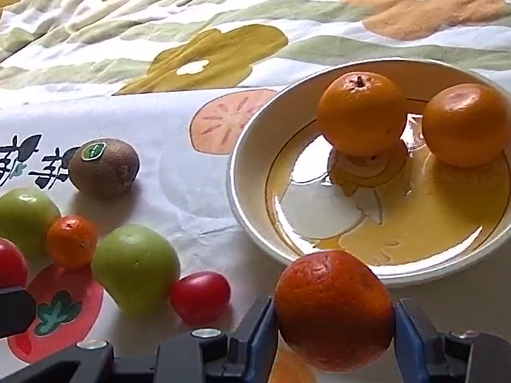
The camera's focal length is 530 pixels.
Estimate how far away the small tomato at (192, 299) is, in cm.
30.8
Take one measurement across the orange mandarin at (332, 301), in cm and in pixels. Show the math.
Physical size ≈ 3.3 cm
Endpoints: (322, 252), (347, 371)
Size in the image = √((347 - 322)² + (371 - 252)²) = 122 px
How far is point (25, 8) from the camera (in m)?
1.119
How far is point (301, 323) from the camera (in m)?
0.131
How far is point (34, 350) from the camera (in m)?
0.296
